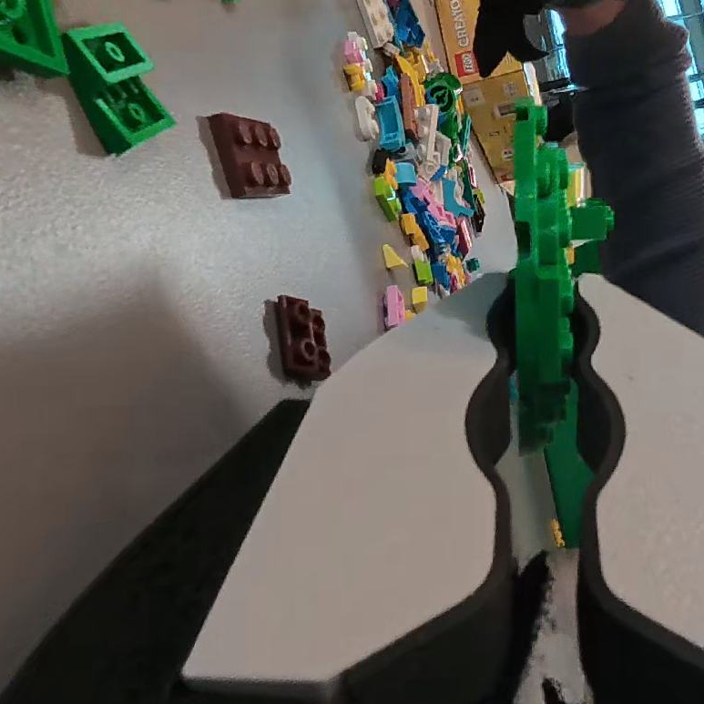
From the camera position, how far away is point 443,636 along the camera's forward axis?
0.068 m

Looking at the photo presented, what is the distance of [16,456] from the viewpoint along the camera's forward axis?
0.091 m

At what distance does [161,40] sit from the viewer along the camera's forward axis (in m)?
0.142

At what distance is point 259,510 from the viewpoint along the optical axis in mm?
85

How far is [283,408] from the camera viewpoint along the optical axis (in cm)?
10.0

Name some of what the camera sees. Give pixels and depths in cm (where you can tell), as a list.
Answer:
- green brick assembly (549, 265): 10.4 cm
- dark sleeve (663, 198): 40.2 cm
- yellow box (464, 19)

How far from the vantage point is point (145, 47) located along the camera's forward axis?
137mm

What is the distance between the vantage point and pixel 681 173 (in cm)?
39.6
